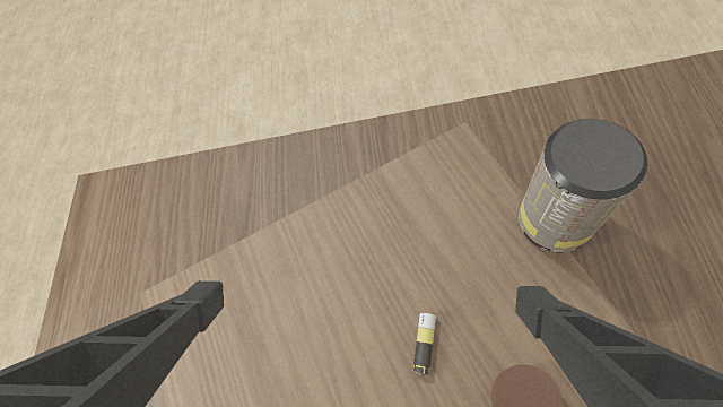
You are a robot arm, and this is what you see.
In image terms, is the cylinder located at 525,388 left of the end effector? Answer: Nope.
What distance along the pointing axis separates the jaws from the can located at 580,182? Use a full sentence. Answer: The remaining forward travel before the fingers are even with the can located at 580,182 is 154 mm.
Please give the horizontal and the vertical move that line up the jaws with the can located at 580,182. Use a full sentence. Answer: Depth aside, aligning with the can located at 580,182 needs a move of 143 mm right and 15 mm up.
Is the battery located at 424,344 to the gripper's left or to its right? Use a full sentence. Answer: In this image, the battery located at 424,344 sits on the gripper's right.
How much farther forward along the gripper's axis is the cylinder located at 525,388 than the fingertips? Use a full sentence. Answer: Counting only the direction the gripper points, the cylinder located at 525,388 is ahead of the jaw tips by 161 mm.
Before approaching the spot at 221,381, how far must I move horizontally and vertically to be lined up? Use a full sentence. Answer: The planar move that aligns the end effector with the spot at 221,381 is 139 mm left and 185 mm down.
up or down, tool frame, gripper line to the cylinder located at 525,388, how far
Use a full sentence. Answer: For the arm to point straight at the cylinder located at 525,388, its up/down shift in the gripper's own frame is 147 mm down.
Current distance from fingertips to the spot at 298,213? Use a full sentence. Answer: From the end effector fingertips to the spot at 298,213 it is 323 mm.
